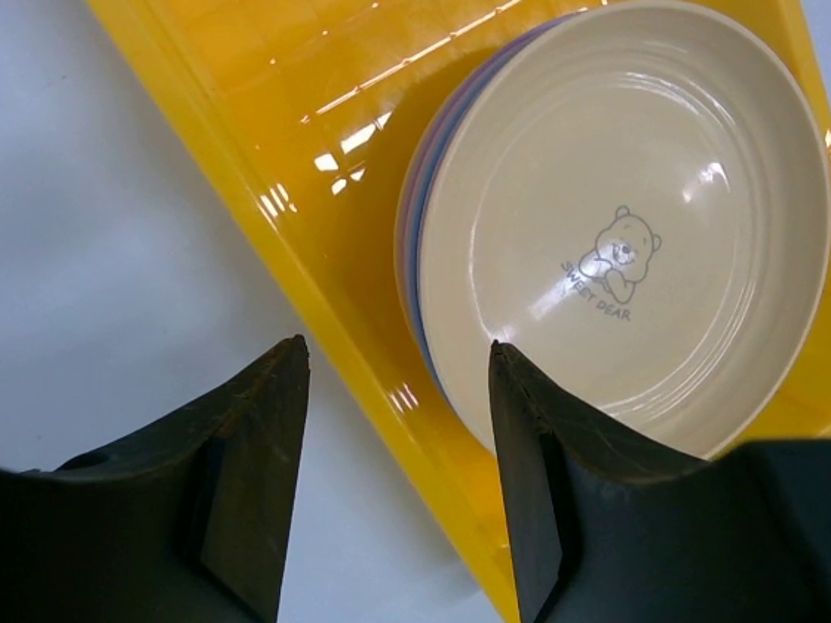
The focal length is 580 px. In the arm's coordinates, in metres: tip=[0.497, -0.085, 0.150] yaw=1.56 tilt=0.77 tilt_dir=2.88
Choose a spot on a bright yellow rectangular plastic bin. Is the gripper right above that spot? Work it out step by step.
Bright yellow rectangular plastic bin: pixel (299, 51)
Spot straight below the gripper: (346, 285)
Gap right in the image ≈ -0.019 m
Gap up in the image ≈ 0.105 m
Image right, in the arm's axes = (cos(yaw), sin(yaw)) = (cos(1.56), sin(1.56)) = (0.011, 1.000)
Image up, in the arm's axes = (-sin(yaw), cos(yaw)) = (-1.000, 0.011)
Move = gap right × image right + gap up × image up = -0.019 × (0.011, 1.000) + 0.105 × (-1.000, 0.011) = (-0.105, -0.018) m
Goal = tip + move = (0.497, -0.085) + (-0.105, -0.018) = (0.392, -0.103) m
Length of the move = √((-0.105)² + (-0.018)²) = 0.107 m
Lined up (within 0.02 m)? 0.107 ≥ 0.02, so no
